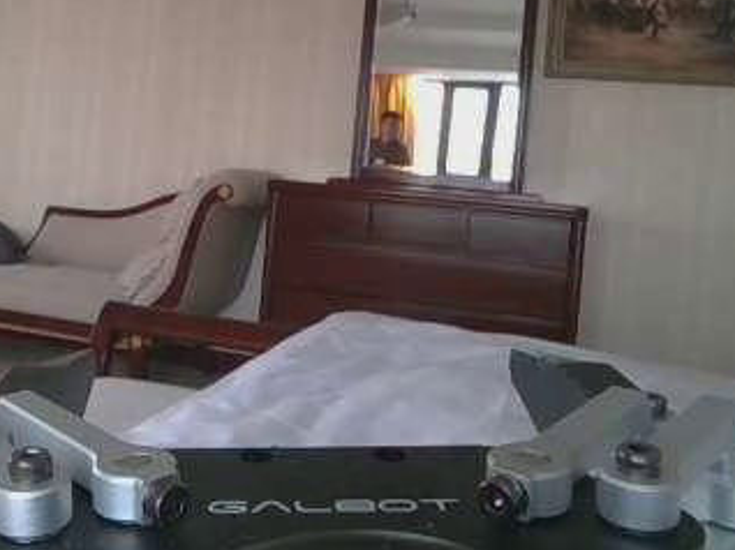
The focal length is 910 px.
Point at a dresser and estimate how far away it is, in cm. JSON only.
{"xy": [428, 253], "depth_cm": 318.7}
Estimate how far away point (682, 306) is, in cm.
333.1
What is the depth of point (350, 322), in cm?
173.1
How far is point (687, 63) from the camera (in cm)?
335.6
